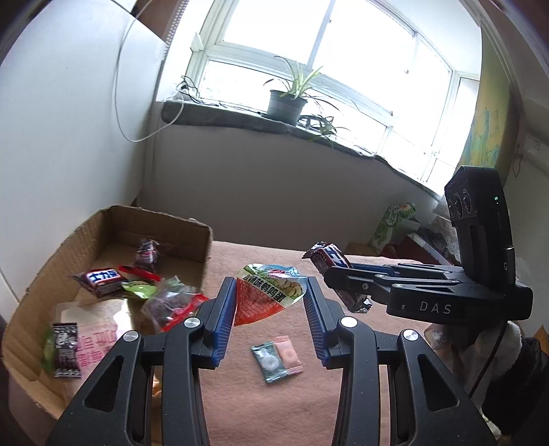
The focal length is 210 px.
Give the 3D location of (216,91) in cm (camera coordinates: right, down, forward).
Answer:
(-36.1, -91.3, 115.9)

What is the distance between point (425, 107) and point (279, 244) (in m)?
2.037

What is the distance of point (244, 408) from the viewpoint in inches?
5.53

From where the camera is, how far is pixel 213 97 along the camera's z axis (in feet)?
3.872

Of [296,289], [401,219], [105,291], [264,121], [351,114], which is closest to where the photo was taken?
[296,289]

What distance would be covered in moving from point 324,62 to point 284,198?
1201 millimetres

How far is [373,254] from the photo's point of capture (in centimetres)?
101.4

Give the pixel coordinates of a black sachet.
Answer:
(65, 348)

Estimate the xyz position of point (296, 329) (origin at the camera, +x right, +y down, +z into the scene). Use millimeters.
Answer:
(32, 127, 242)

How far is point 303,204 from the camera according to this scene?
2.760 ft

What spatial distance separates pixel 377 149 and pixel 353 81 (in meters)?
0.653

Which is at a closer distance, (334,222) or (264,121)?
(264,121)

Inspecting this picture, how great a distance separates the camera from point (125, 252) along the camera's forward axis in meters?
0.248

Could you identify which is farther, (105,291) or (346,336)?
(105,291)

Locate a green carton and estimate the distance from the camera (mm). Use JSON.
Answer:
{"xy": [395, 226], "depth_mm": 925}

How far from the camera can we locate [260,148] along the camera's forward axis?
680 mm

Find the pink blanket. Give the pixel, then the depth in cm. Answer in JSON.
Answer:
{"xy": [275, 405], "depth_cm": 15.0}

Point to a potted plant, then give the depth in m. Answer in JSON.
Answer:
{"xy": [287, 103], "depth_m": 0.665}

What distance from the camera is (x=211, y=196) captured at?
2.407 ft

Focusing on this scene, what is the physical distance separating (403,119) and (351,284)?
80.83 inches

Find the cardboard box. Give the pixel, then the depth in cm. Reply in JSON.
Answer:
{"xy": [192, 237], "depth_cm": 26.7}

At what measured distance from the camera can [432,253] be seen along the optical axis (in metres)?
0.811
